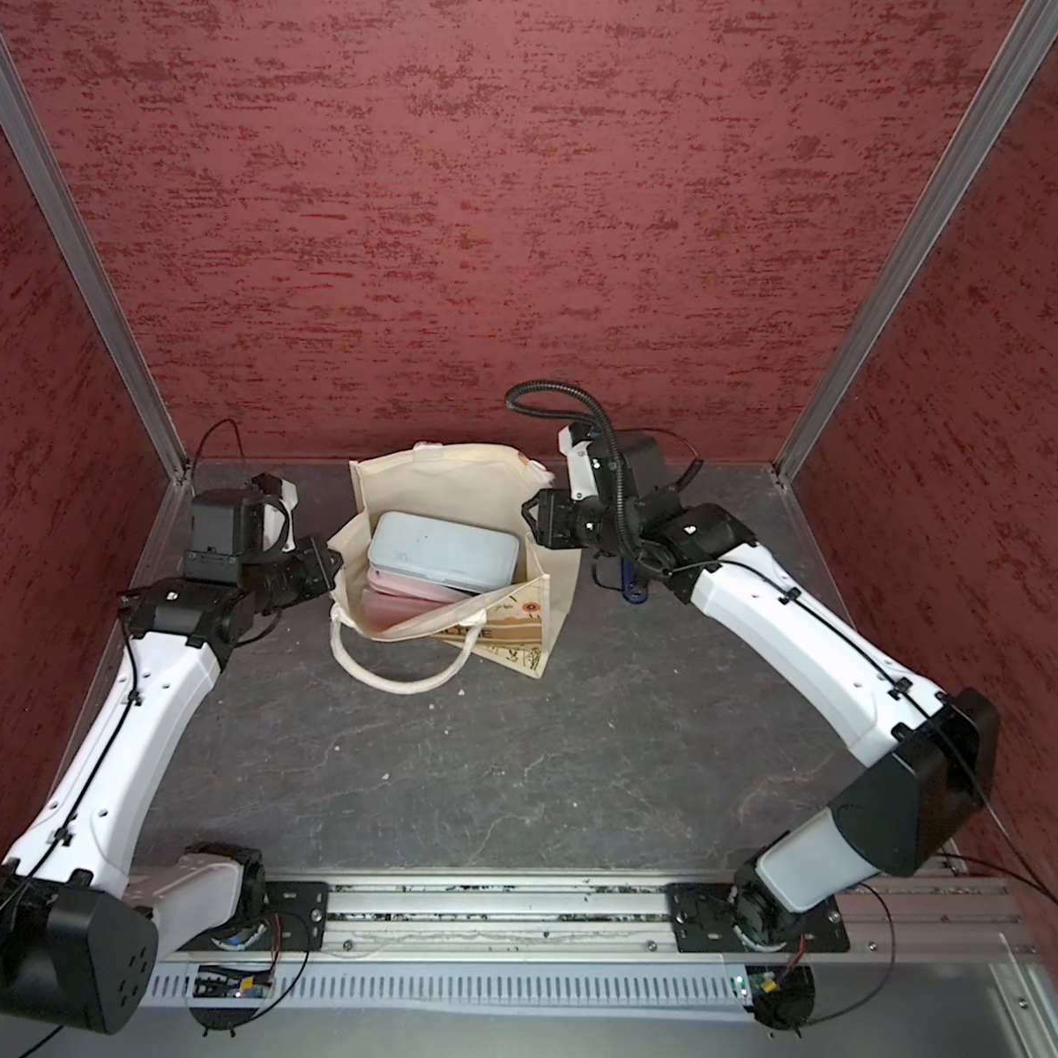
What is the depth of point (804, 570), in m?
1.091
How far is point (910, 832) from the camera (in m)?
0.436
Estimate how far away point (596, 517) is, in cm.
67.2
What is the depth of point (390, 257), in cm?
93.8
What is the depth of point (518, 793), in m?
0.852
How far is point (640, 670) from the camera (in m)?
0.962
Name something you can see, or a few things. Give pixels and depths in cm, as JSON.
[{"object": "aluminium mounting rail", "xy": [370, 918], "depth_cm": 76.4}]
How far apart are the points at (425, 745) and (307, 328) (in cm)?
66.9
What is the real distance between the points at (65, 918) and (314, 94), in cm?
85.5
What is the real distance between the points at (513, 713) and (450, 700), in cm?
9.4
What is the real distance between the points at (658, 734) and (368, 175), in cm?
86.0
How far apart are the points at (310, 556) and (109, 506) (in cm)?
54.5
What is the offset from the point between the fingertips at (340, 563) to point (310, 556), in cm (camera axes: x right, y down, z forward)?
-1.3, -1.4, -10.5
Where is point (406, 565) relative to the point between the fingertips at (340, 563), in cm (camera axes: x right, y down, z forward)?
7.3, 0.8, 9.8
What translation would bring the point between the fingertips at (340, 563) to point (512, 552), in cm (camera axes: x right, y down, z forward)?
22.0, -1.0, 9.7
